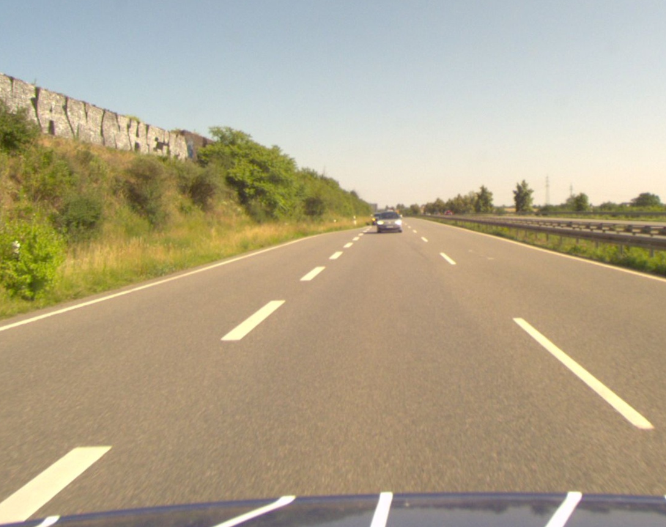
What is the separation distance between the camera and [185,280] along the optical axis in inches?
613

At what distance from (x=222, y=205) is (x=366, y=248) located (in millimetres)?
16604

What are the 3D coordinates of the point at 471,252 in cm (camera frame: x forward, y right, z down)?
(1991, 515, -42)

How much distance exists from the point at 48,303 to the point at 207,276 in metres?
5.19

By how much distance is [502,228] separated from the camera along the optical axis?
33.4 meters

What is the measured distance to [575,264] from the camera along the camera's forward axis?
14777 millimetres

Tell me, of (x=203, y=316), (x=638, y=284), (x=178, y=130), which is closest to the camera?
(x=203, y=316)

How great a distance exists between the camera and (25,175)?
1950 cm

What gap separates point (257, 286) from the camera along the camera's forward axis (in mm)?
13395

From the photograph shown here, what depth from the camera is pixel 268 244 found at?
28.3 metres

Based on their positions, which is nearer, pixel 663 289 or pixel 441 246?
pixel 663 289

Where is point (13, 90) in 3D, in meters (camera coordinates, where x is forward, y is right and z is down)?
(23.39, -12.75, -7.06)

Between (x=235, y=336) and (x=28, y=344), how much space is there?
9.25 ft

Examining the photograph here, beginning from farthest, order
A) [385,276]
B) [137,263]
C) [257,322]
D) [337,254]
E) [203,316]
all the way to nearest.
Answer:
1. [337,254]
2. [137,263]
3. [385,276]
4. [203,316]
5. [257,322]

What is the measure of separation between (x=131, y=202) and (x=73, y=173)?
4.87 meters

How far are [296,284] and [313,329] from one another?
5217 millimetres

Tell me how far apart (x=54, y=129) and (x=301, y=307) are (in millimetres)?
21083

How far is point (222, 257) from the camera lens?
2142 cm

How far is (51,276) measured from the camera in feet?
35.5

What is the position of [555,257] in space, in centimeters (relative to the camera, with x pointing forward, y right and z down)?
(1716, 715, -21)

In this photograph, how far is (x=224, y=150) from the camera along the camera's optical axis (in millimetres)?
42317

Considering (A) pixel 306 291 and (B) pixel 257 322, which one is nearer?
(B) pixel 257 322
